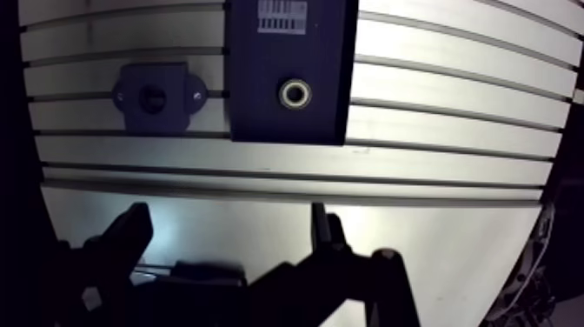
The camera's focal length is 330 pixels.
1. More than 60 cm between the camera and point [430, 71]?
No.
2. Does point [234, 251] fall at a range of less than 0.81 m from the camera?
Yes.
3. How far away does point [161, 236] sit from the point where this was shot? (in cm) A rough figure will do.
44 cm.
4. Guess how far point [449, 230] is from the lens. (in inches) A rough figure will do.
17 in.
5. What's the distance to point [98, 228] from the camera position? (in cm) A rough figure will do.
43 cm.
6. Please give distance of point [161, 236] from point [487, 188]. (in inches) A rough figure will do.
19 in.
